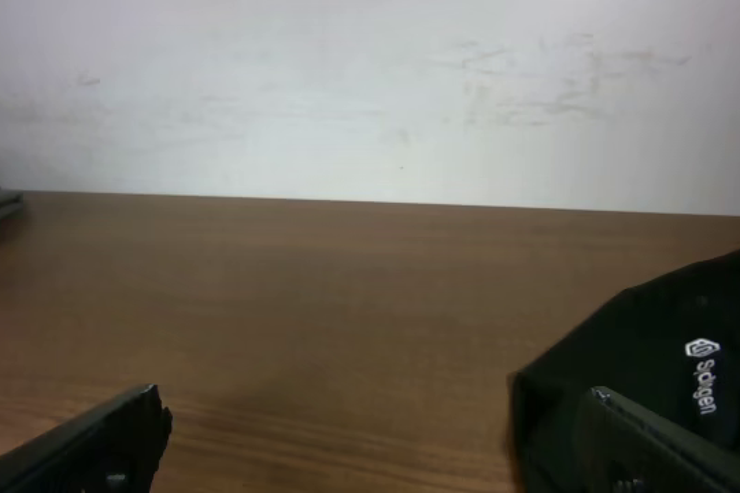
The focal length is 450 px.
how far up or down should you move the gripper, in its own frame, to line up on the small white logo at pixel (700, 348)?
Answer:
14.1 cm down
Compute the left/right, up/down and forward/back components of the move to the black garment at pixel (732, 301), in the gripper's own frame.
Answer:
30.4 cm right, 12.7 cm down and 24.9 cm forward
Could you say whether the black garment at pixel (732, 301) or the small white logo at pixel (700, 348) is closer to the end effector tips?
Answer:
the small white logo
